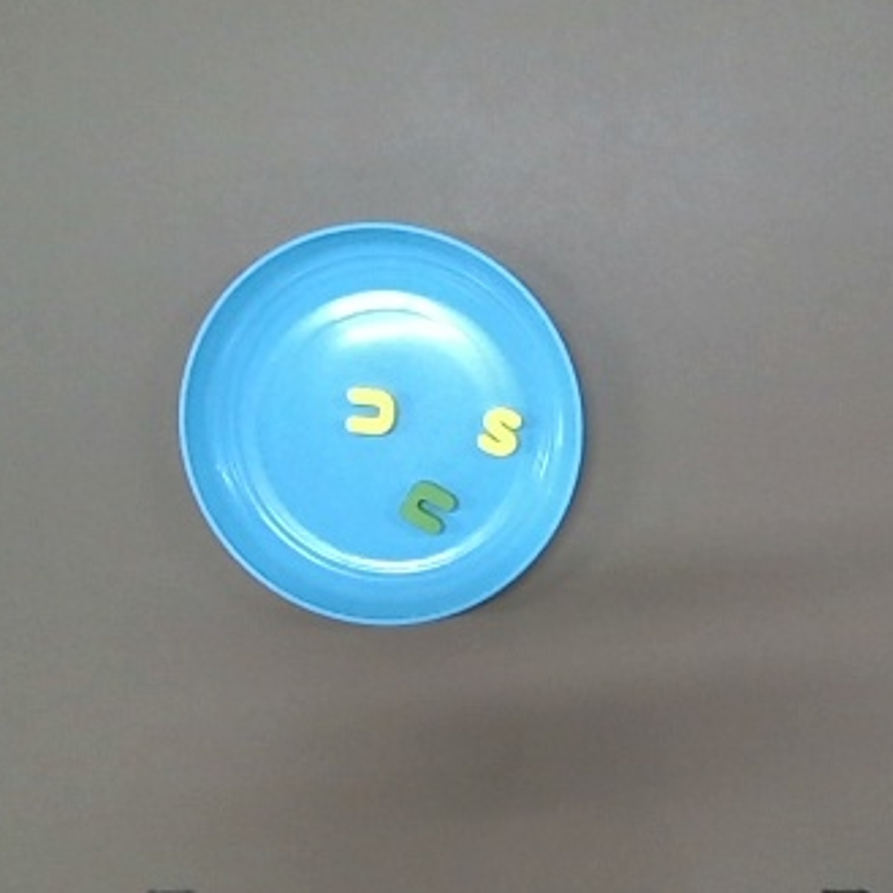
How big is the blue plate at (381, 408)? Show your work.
True size ≈ 19.7 cm
Opposite edges: (180, 424), (582, 424)
Size in pixels = 582 - 180 = 402 px
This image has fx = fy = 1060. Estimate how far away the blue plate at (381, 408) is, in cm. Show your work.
Depth = focal length × true size / size in pixels = 1060 × 19.7 / 402 = 51.9 cm
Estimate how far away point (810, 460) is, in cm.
54.2
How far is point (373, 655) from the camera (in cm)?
55.7
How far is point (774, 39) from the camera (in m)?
0.507
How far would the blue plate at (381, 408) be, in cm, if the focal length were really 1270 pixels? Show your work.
Depth = focal length × true size / size in pixels = 1270 × 19.7 / 402 = 62.2 cm
